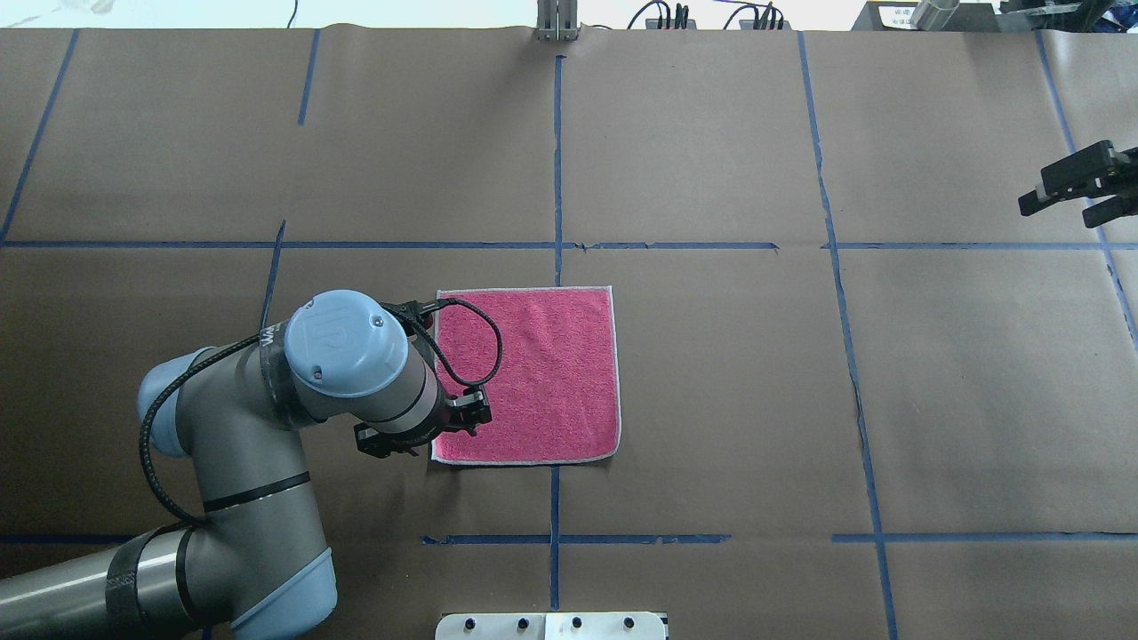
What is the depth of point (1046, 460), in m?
0.794
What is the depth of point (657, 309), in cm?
86.3
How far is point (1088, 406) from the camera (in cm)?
82.2
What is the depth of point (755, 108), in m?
0.983
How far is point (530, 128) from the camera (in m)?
0.971
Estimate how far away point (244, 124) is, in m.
0.973
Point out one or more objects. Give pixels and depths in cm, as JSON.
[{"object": "aluminium frame post", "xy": [556, 20], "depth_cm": 99.1}, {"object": "black metal plate", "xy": [896, 15], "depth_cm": 110.0}]
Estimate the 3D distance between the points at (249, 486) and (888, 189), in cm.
91.6
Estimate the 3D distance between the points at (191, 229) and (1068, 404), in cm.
123.3
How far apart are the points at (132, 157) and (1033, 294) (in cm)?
133.7
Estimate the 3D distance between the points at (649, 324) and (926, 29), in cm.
72.7
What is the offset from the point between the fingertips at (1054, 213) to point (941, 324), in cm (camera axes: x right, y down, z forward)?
-0.7, 12.1, 19.3
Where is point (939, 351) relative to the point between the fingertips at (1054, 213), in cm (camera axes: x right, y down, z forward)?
-1.4, 15.7, 18.5
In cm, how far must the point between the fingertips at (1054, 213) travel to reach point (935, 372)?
25.1
